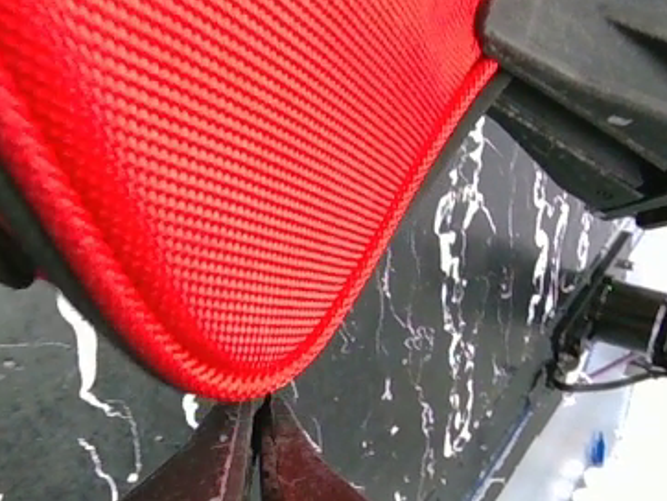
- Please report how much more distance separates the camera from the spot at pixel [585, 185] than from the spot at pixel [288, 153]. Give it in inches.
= 4.6
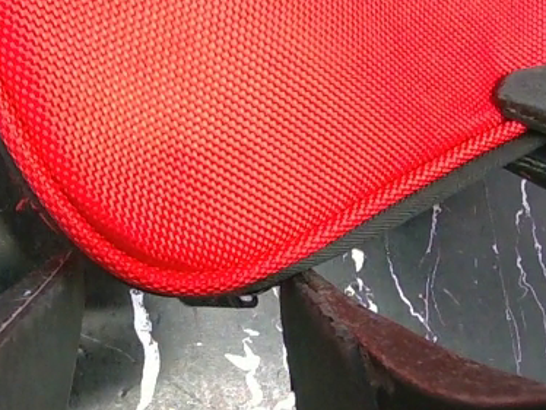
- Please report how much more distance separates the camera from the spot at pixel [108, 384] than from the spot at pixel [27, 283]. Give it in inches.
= 2.9
